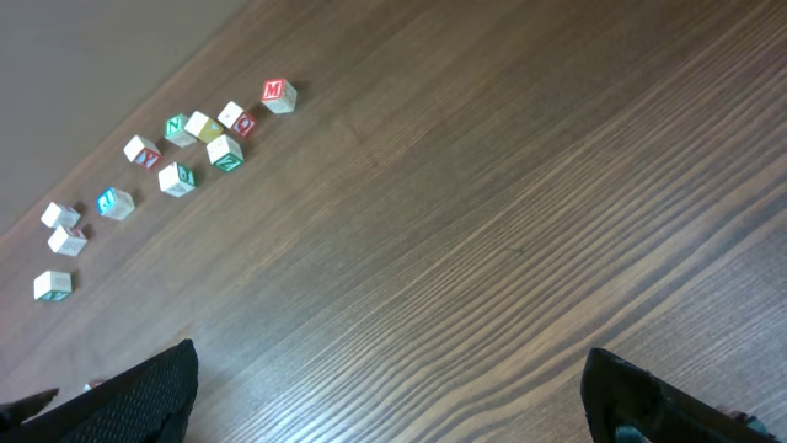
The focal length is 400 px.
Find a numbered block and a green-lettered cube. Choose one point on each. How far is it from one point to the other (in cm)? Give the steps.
Numbered block: at (279, 94), depth ≈ 49.5 cm
Green-lettered cube: at (176, 176), depth ≈ 51.3 cm
Gap in the image plane ≈ 17.1 cm
Depth gap = 51.3 - 49.5 = 1.8 cm
Straight-line distance = √(gap in the image plane² + depth gap²) = √(17.1² + 1.8²) = 17.2 cm
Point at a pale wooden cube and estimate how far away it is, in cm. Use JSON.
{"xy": [58, 215], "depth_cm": 57.5}
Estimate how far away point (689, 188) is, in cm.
33.8
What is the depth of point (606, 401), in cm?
8.4
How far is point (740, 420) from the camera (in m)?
0.283
